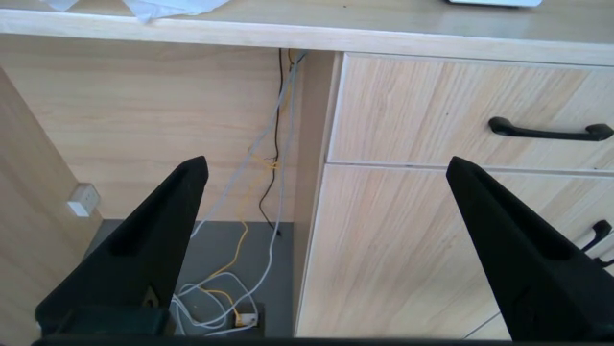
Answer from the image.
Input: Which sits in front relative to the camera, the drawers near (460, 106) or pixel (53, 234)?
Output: The drawers near (460, 106).
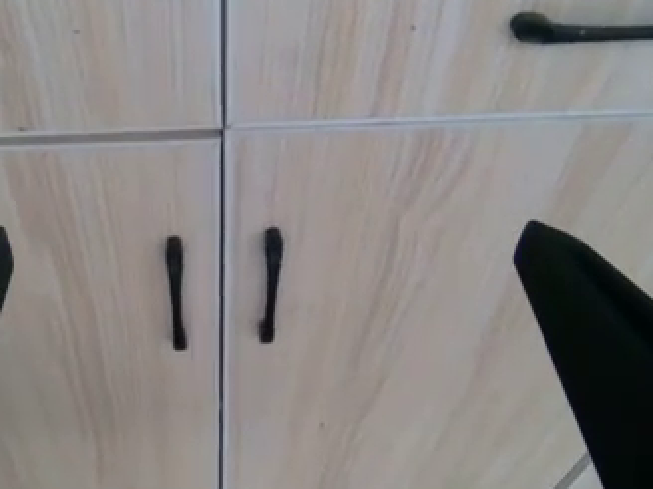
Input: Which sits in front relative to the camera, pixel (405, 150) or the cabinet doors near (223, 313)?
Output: Pixel (405, 150).
